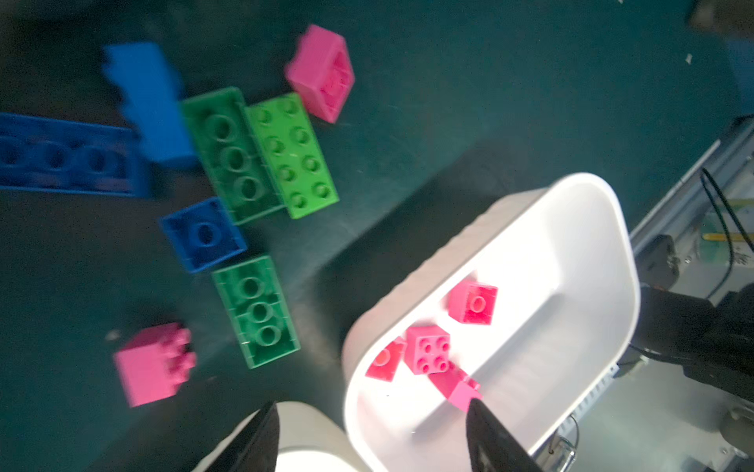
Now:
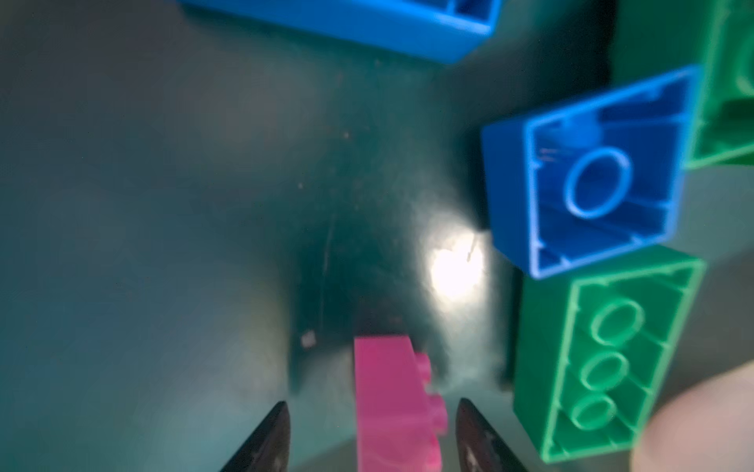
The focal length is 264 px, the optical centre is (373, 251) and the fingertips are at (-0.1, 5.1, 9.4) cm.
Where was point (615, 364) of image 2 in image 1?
[262, 305]
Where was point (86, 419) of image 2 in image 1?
out of view
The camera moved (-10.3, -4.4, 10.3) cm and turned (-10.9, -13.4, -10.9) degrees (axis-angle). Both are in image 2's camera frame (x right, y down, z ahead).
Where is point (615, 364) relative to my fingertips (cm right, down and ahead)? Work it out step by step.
In image 1: (262, 305)
Lens distortion: small
With the camera's turn undone = (262, 305) rotated by (10.9, 13.4, 10.9) degrees = (327, 238)
Shift in x = 327 - 615 = -288 px
Pixels from centre = 327 - 373 = -46 px
Depth = (focal length * move right - pixels from centre * move ahead) / shift = (264 * (-10.3) - (-46) * 10.3) / (-288) = (-2719.2 - (-473.8)) / (-288) = -2245.4 / (-288) = 7.8 cm
Right of the camera ~ 7.2 cm
Down from the camera ~ 3.1 cm
Offset = (right, down, depth) - fingertips = (7.2, 3.1, 7.8) - (-0.1, 5.1, 9.4) = (7.3, -2.0, -1.6) cm
Between the fingers? no
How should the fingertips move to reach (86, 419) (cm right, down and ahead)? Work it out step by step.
In image 1: out of view, so can't triangulate
Estimated depth ~ 9.9 cm
Right of the camera ~ -10.8 cm
Down from the camera ~ 5.9 cm
Offset = (right, down, depth) - fingertips = (-10.8, 5.9, 9.9) - (-0.1, 5.1, 9.4) = (-10.7, 0.8, 0.5) cm
Between the fingers? no
